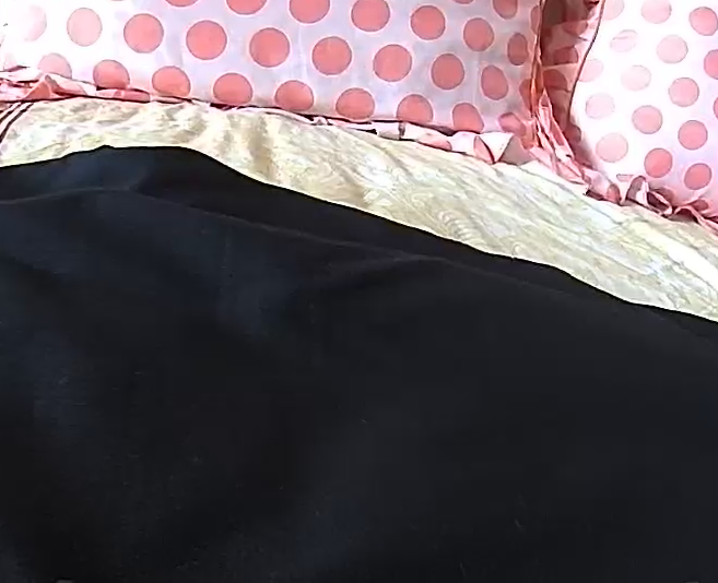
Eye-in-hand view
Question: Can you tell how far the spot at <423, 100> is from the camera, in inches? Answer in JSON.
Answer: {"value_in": 19.5}

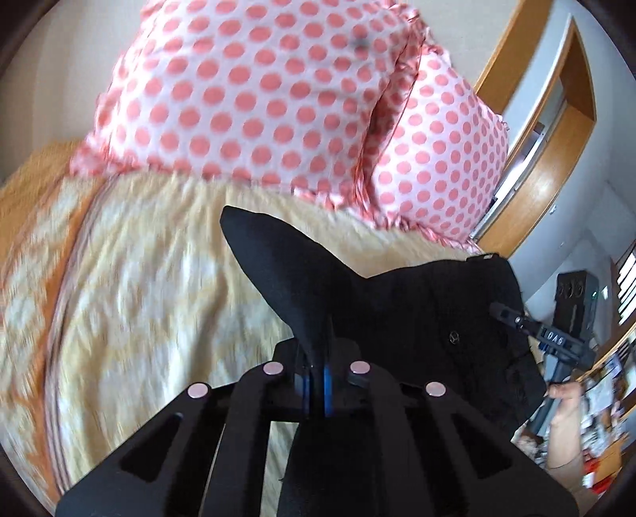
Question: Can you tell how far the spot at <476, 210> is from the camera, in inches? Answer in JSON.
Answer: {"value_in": 19.8}

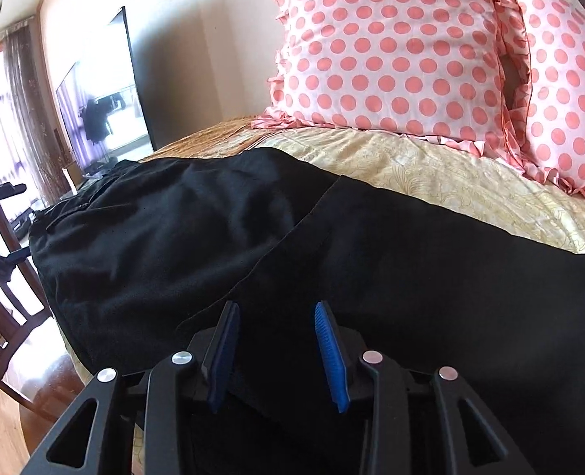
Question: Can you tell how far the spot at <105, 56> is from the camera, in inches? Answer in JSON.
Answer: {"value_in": 61.6}

